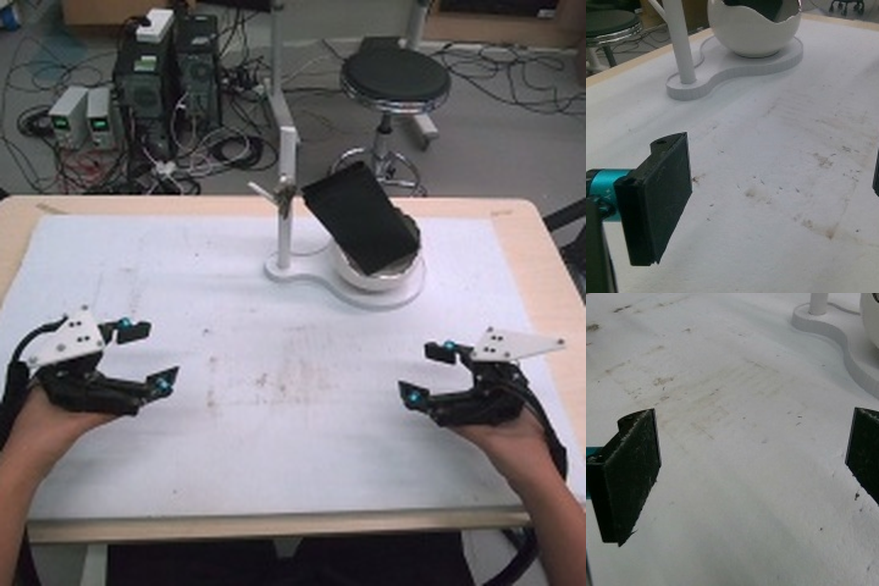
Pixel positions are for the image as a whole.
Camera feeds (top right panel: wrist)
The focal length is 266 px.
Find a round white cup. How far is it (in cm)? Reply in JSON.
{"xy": [754, 23], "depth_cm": 33.9}
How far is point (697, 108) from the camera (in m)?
0.319
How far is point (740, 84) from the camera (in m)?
0.361
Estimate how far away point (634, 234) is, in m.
0.074
